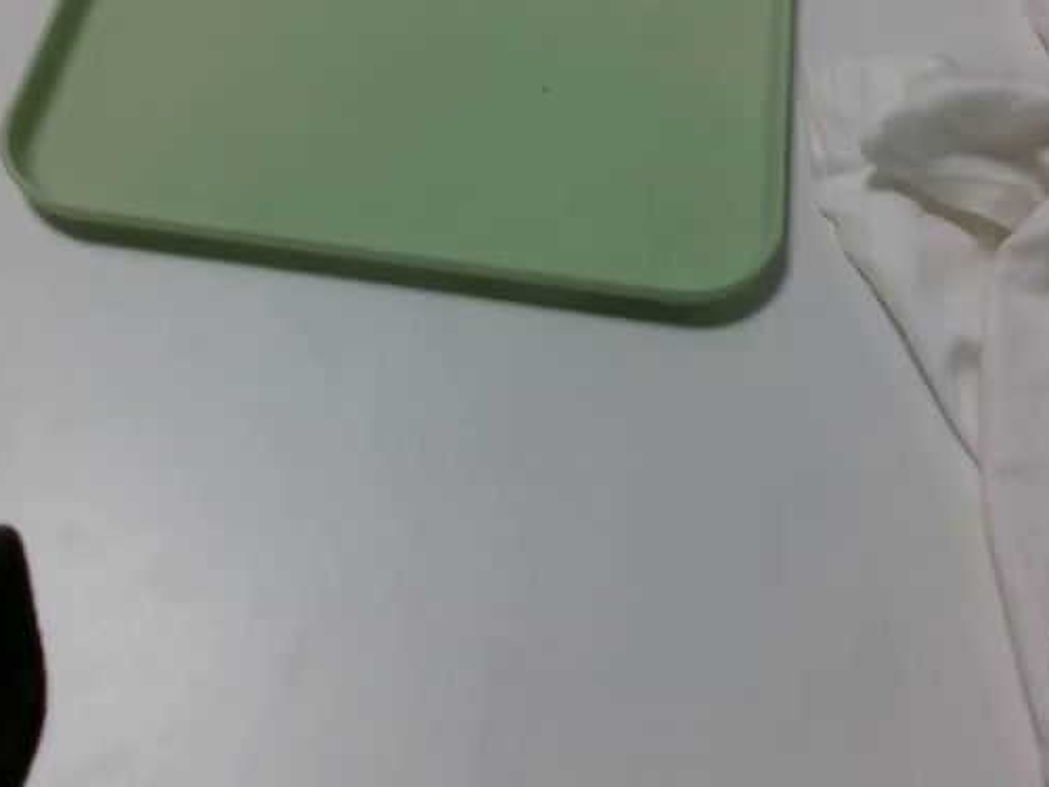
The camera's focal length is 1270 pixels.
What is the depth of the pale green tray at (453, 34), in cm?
45.3
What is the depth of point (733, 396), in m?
0.382
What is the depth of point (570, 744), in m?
0.328
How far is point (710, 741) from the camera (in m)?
0.329
